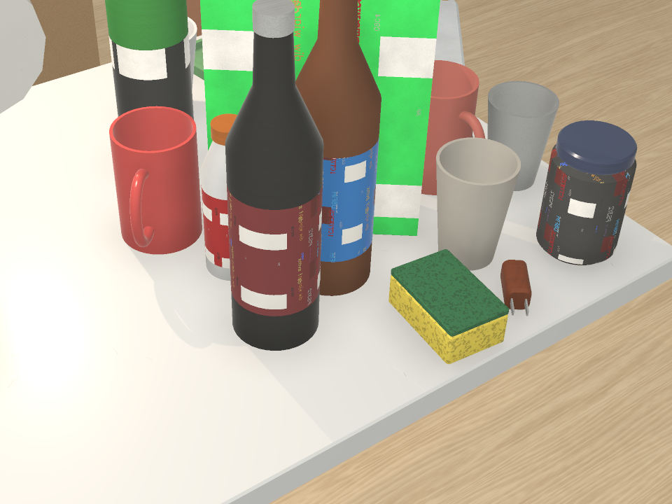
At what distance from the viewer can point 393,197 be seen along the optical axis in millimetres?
1020

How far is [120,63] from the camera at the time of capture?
103.1 centimetres

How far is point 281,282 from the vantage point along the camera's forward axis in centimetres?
87.2

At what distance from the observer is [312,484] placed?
1935 mm

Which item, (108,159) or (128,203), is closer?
(128,203)

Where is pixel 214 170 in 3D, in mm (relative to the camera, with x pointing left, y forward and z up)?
(104, 921, 70)

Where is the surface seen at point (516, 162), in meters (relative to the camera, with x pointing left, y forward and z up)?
(-0.162, 0.966, 0.080)

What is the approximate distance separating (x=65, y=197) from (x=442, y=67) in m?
0.40

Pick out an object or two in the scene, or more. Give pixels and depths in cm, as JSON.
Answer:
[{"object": "bottle", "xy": [274, 194], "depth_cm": 81.7}, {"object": "mug", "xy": [157, 179], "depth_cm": 96.2}]

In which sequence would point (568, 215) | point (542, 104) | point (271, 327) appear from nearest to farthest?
point (271, 327) → point (568, 215) → point (542, 104)

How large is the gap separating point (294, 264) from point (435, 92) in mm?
329

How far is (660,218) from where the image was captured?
8.480ft

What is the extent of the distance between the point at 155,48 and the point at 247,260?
26.6 cm

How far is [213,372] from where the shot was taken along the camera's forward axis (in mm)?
899

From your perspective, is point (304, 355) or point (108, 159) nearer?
point (304, 355)

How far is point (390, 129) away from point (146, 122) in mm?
229

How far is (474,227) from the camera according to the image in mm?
971

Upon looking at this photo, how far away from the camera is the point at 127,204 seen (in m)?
0.99
